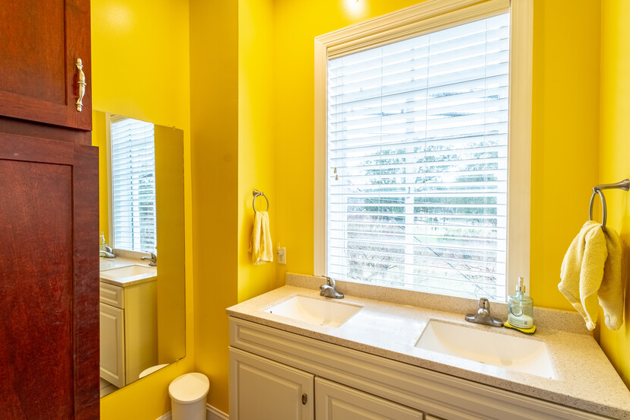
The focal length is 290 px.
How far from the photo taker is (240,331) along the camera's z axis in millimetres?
1562

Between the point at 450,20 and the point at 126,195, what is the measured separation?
196cm

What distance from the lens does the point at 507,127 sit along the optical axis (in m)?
1.42

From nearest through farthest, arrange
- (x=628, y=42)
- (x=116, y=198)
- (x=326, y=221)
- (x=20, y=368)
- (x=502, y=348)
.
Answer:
(x=20, y=368) < (x=628, y=42) < (x=502, y=348) < (x=116, y=198) < (x=326, y=221)

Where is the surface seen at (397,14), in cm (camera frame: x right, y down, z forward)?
(46, -108, 164)

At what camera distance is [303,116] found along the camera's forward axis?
6.41 feet

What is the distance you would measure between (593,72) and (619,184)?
0.58m

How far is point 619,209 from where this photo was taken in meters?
1.07

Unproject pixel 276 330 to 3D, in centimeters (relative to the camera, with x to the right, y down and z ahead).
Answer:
(-19, 59, 143)

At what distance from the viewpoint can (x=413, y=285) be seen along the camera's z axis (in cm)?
167

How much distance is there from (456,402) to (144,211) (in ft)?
5.71

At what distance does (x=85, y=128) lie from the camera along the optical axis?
859mm

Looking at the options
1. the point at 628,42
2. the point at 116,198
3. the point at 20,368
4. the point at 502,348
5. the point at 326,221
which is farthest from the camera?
the point at 326,221

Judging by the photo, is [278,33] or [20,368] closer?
[20,368]

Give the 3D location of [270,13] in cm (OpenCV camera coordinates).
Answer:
(-31, -137, 204)

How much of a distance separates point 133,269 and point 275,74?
1550 millimetres

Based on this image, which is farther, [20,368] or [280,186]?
[280,186]

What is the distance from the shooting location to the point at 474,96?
4.89ft

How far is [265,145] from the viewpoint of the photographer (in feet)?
6.56

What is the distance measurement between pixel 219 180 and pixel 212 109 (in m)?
0.46

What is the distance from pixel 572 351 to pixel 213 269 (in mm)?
1807

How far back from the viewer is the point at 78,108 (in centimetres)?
84

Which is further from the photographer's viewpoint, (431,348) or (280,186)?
(280,186)
